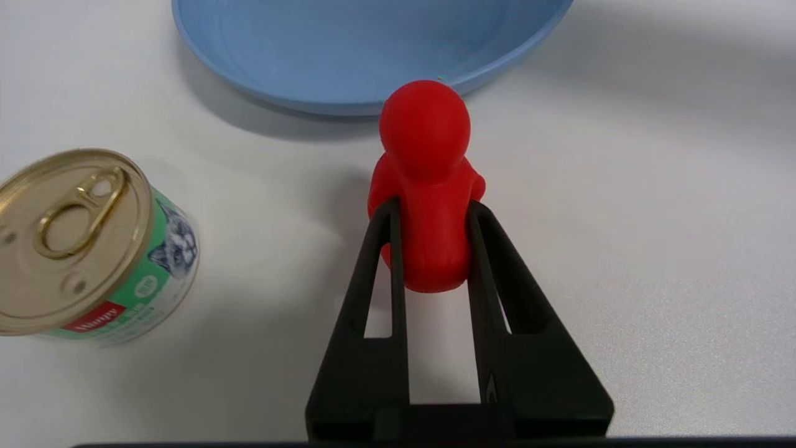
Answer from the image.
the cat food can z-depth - 12.8 centimetres
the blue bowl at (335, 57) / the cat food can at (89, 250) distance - 13.4 centimetres
